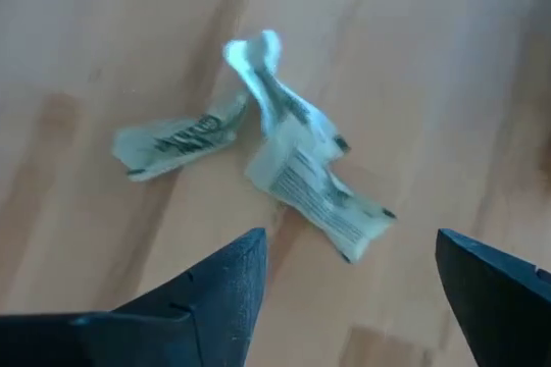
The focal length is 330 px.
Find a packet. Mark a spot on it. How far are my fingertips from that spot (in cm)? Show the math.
Where the fingertips would meet: at (355, 241), depth ~ 10.9 cm
Packet: at (159, 146), depth ~ 12.7 cm
Ahead = object depth - fingertip depth = 12.7 - 10.9 = 1.8 cm
Right of the fingertips ~ -7.4 cm
Down from the fingertips ~ -3.3 cm
Total distance = sqrt(ahead**2 + right**2 + down**2) = sqrt(1.8**2 + (-7.4)**2 + (-3.3)**2) = 8.3 cm
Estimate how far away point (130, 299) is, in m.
0.131
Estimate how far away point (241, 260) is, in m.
0.081
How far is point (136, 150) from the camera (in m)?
0.126
